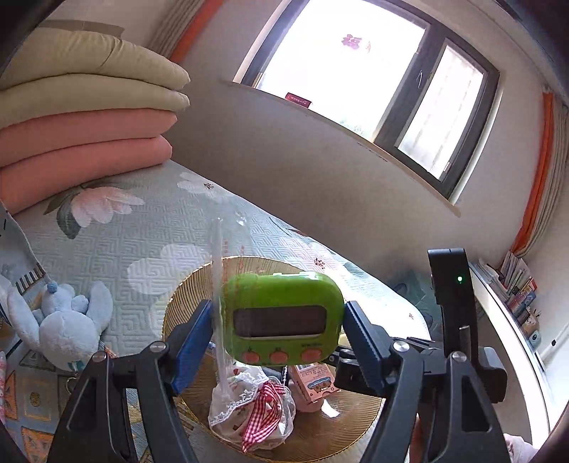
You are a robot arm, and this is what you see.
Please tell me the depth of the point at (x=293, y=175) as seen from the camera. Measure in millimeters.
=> Somewhere near 1163 millimeters.
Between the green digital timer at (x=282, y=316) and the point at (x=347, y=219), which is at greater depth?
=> I think the point at (x=347, y=219).
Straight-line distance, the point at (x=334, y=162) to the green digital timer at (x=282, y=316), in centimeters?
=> approx 113.5 centimeters
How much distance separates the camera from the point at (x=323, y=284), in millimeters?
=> Estimated at 104 millimeters.
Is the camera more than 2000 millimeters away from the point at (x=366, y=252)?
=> no
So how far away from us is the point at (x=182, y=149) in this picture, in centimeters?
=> Close to 123.2 centimeters.
